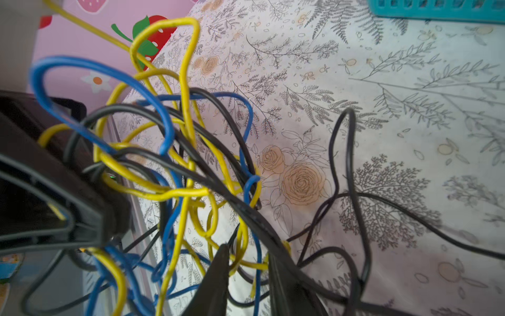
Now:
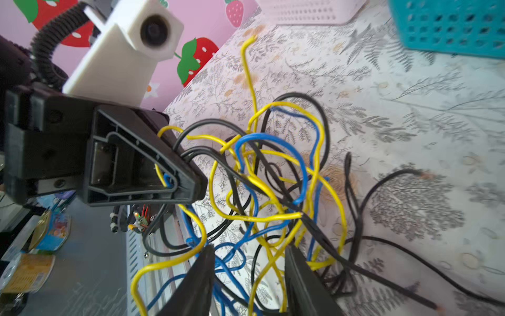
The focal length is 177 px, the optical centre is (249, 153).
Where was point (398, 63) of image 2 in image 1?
[367, 34]
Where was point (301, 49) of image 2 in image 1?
[263, 23]
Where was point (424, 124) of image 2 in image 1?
[396, 107]
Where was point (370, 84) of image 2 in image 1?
[337, 61]
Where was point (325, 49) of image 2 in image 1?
[288, 22]
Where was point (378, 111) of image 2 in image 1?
[346, 94]
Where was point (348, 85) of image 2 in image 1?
[314, 64]
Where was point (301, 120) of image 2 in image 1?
[264, 109]
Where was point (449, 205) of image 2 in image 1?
[424, 204]
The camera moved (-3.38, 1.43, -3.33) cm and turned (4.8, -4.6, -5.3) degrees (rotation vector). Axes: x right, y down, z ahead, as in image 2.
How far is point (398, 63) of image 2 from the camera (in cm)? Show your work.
Match in image 1: (367, 34)
Lens distortion: small, but non-square pixels can throw off triangulation
Estimated depth: about 21.3 cm
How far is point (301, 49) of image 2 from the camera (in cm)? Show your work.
Match in image 1: (263, 23)
Lens distortion: small, but non-square pixels can throw off triangulation
Estimated depth: about 32.4 cm
